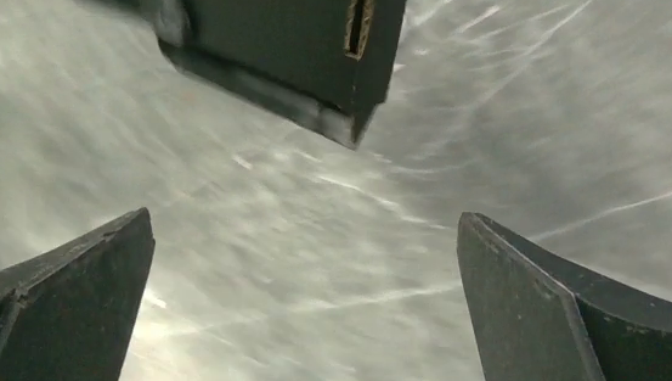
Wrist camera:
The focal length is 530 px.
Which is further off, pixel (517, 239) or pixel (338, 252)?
Pixel (338, 252) is further.
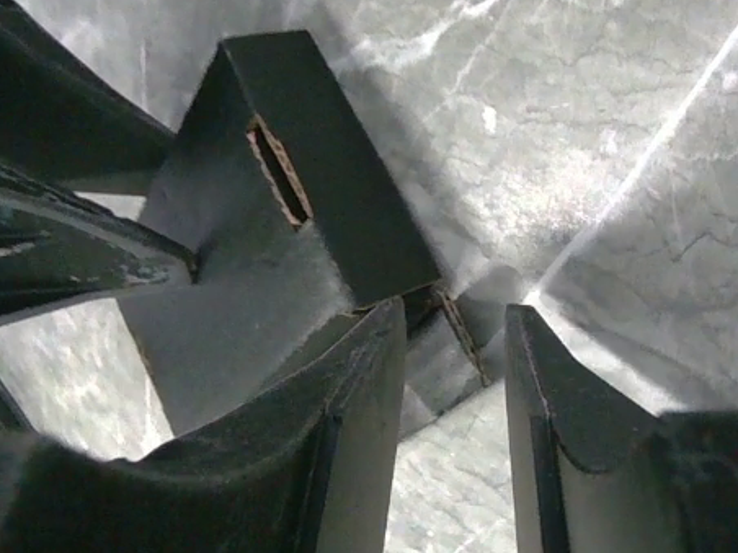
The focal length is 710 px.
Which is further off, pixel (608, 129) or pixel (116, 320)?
Pixel (116, 320) is further.
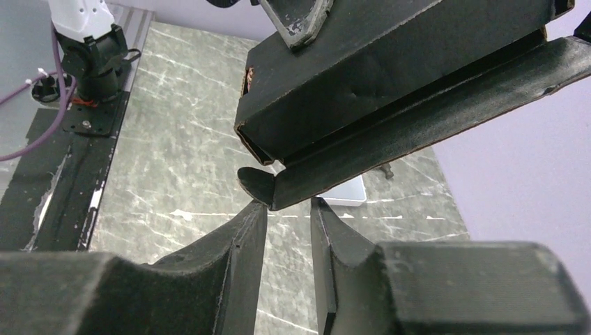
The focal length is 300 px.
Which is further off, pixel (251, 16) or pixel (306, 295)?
Pixel (251, 16) is further.
